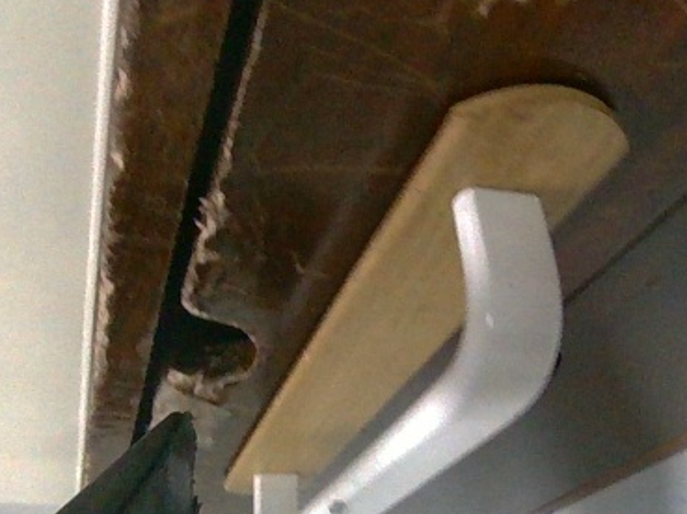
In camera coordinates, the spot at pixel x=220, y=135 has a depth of 10.4 centimeters.
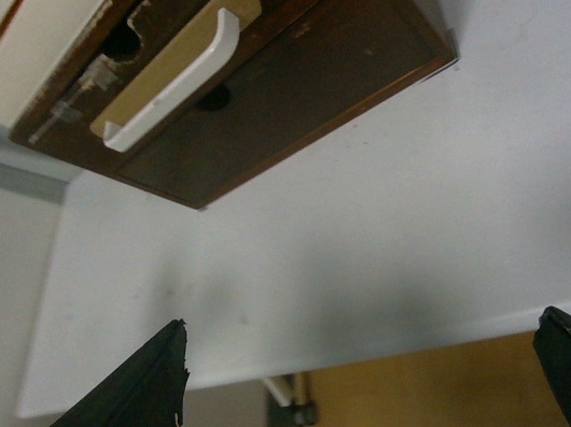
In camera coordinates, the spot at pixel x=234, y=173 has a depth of 47.8 centimeters.
